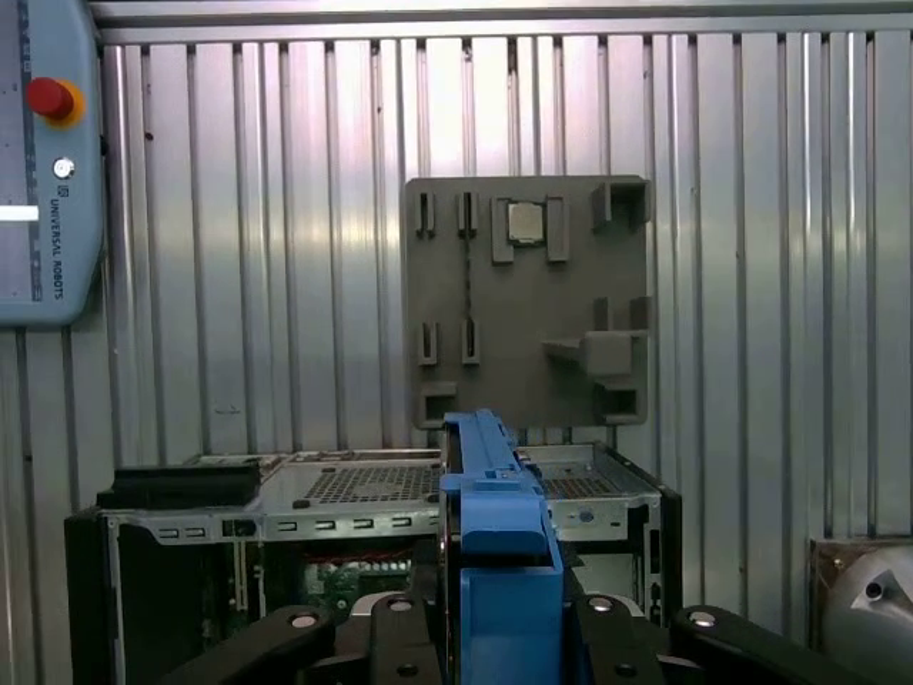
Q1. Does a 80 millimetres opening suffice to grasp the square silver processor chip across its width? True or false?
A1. true

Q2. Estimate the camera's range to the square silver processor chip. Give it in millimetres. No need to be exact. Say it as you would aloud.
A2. four hundred seventy-eight millimetres

